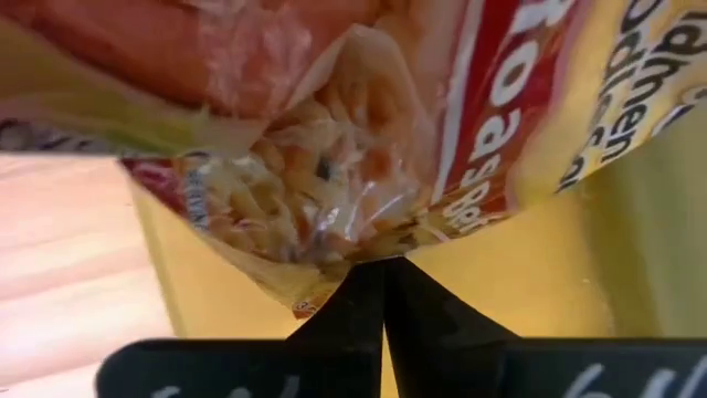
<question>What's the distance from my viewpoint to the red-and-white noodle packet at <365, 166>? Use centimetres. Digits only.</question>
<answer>6.9</answer>
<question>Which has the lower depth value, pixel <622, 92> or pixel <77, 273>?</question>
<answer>pixel <622, 92></answer>
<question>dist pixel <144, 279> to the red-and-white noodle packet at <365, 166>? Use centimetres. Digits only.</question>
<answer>10.8</answer>
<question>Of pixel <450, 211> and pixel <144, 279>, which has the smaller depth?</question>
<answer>pixel <450, 211></answer>
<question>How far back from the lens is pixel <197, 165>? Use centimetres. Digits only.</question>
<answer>6.4</answer>
